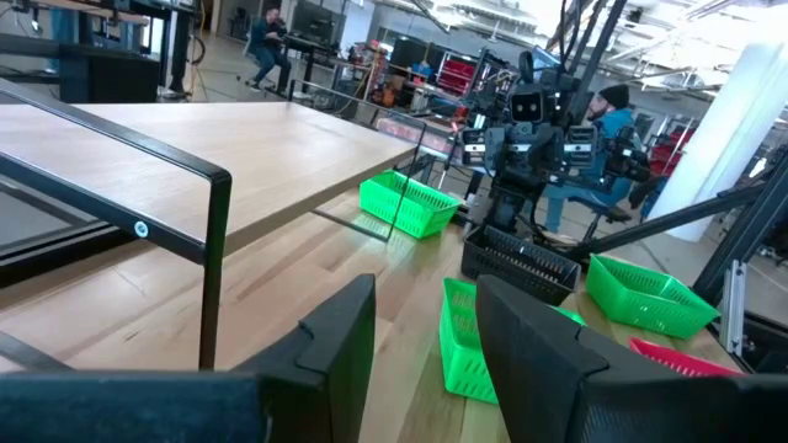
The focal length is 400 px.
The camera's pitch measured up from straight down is 68°.
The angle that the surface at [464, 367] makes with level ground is 84°.
